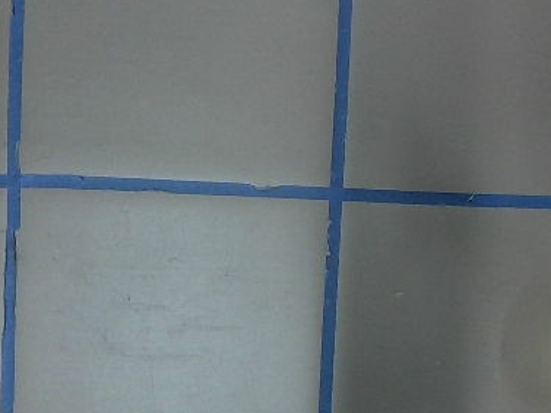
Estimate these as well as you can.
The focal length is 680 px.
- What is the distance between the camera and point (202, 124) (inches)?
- Maybe 20.1 inches.
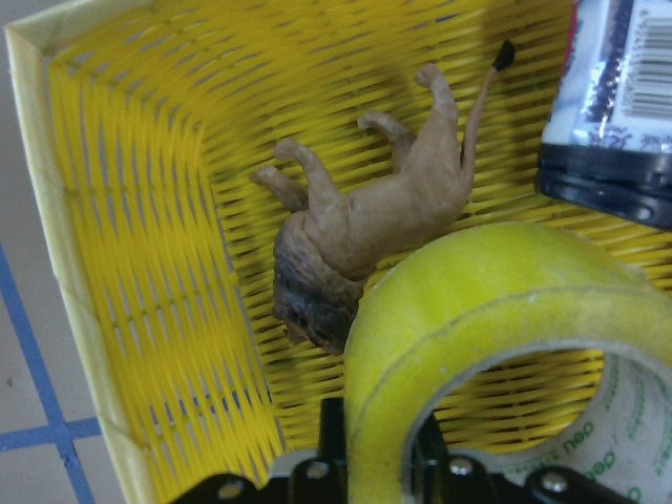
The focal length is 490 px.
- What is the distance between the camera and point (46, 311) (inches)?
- Maybe 9.6 inches.
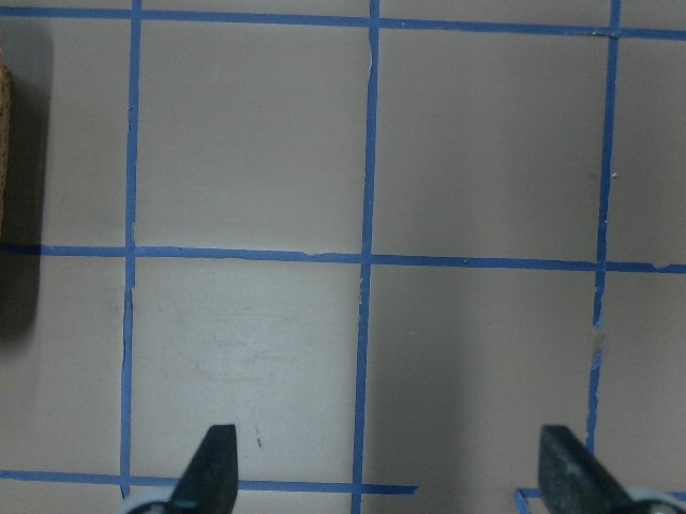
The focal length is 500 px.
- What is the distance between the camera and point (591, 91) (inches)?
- Maybe 19.9 inches.
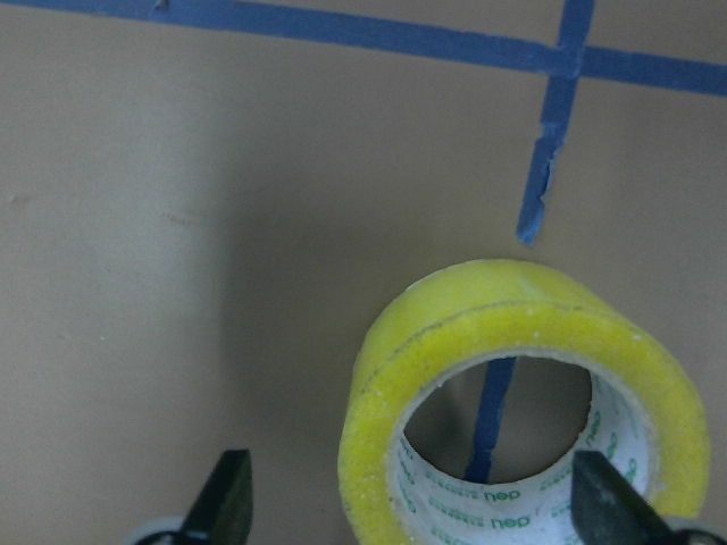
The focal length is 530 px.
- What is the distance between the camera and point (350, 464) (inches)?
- Maybe 6.3 inches.
